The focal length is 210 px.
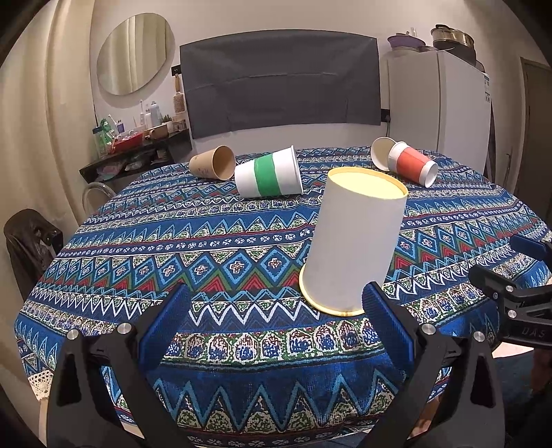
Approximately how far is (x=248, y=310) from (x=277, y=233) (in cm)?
11.0

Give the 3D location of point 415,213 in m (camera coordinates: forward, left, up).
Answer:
(0.259, -0.202, 0.017)

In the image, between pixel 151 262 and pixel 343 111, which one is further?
pixel 343 111

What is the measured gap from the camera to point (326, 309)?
144mm

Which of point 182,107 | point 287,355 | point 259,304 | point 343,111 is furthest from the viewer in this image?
point 343,111

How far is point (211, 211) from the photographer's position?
0.300 m

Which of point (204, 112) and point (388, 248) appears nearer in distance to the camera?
point (388, 248)

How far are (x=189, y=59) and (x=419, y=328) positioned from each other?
54.06 inches

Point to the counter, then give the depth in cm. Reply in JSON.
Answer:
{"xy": [207, 248], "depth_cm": 23.0}

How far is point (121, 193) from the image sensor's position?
0.446 meters

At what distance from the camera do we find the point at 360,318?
0.139 m

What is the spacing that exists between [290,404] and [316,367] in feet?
0.097

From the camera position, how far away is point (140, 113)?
3.157 ft

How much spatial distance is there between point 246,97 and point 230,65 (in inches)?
8.68

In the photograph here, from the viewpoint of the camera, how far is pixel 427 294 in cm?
14.3

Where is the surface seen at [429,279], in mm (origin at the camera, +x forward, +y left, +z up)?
(158, -146, -52)

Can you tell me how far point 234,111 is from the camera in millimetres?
1058

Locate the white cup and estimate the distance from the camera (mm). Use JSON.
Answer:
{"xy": [355, 241], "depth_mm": 116}

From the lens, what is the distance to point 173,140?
904mm
